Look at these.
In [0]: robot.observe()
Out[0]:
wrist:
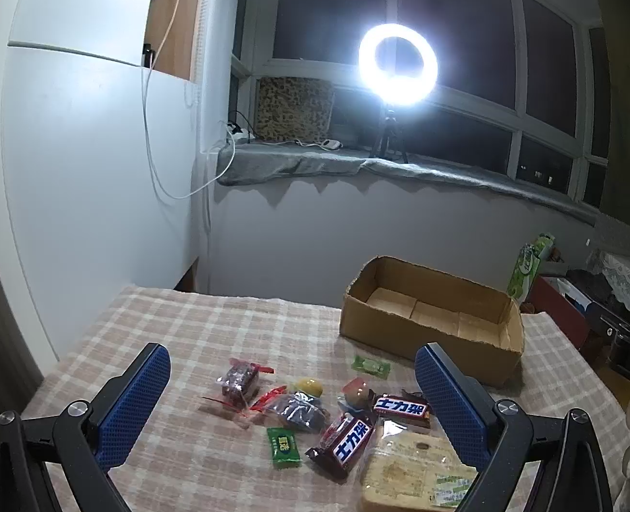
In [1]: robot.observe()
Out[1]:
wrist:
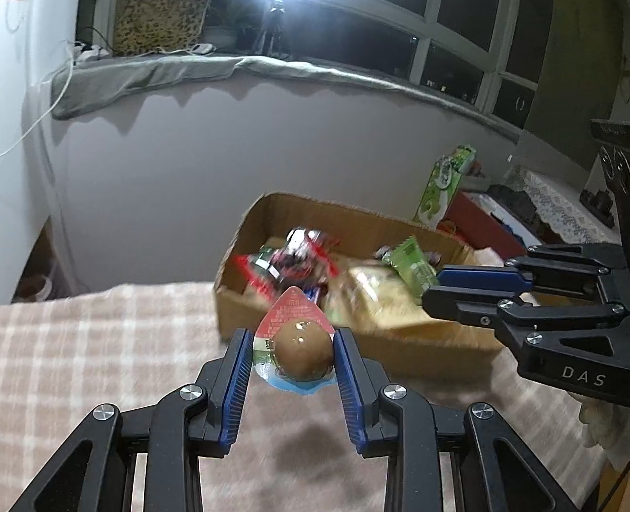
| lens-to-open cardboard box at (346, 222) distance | 347 millimetres |
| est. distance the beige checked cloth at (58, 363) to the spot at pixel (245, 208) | 589 millimetres |
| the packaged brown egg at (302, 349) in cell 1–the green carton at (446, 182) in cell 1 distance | 900 millimetres |
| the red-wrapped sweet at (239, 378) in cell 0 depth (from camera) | 276 millimetres |
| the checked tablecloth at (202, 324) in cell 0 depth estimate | 389 millimetres |
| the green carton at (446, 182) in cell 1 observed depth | 860 millimetres |
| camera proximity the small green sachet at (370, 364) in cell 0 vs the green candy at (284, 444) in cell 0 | the green candy |
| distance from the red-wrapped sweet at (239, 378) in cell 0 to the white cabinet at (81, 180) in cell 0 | 336 millimetres |
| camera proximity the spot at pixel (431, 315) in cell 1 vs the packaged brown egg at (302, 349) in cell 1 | the packaged brown egg at (302, 349) in cell 1 |
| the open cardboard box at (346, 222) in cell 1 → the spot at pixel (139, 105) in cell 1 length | 482 millimetres |
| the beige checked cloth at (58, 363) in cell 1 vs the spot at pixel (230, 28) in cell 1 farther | the spot at pixel (230, 28) in cell 1 |
